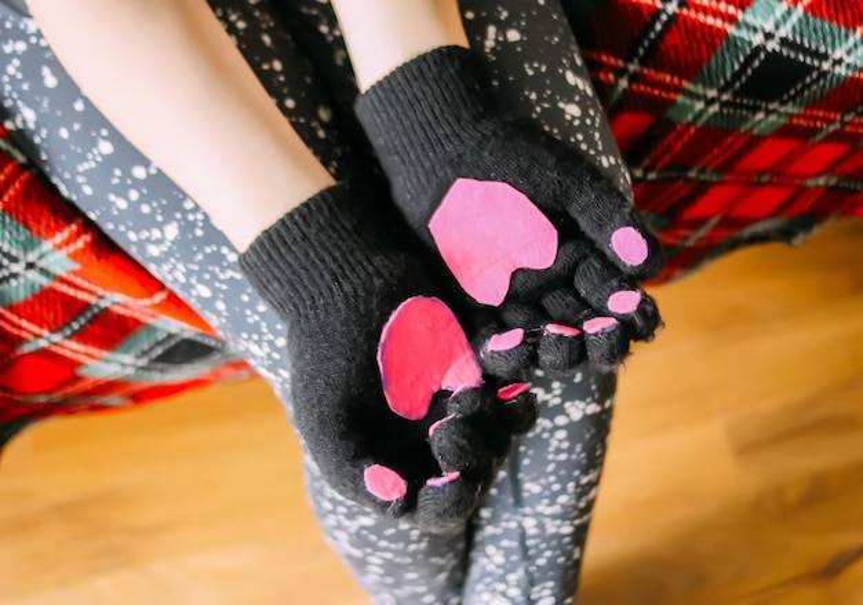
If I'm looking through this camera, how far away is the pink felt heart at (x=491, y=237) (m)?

About 0.680 meters.

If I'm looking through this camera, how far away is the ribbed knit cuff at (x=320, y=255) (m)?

About 0.681 meters.

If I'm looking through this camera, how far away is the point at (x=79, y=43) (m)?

About 0.697 meters.

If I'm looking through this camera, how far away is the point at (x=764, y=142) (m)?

About 0.853 meters.

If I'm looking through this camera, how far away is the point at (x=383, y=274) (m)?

About 0.676 meters.

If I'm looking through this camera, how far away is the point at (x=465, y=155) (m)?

About 0.697 meters.

